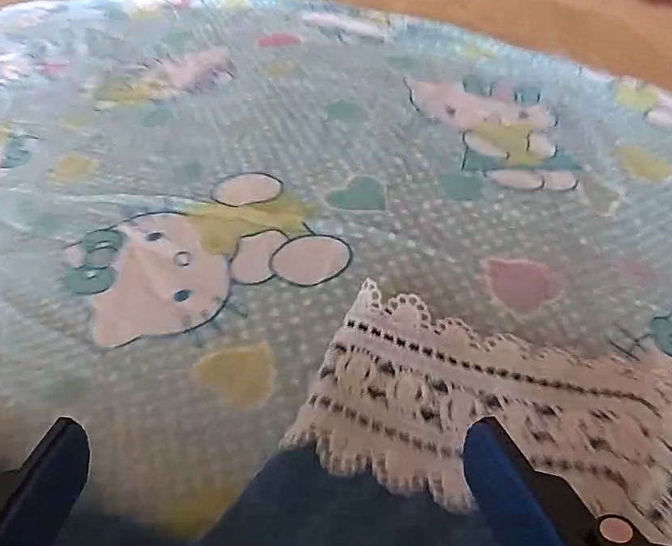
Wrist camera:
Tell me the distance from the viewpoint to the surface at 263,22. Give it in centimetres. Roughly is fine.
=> 38 centimetres
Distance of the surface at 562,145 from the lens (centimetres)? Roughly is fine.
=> 26 centimetres
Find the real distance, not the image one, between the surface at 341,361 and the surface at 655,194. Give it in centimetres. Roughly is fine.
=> 20 centimetres
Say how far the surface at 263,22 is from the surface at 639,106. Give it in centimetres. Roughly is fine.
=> 30 centimetres
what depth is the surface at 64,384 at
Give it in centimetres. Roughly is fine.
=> 18 centimetres
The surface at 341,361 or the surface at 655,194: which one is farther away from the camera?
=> the surface at 655,194
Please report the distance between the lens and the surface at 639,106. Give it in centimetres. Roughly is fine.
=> 29 centimetres
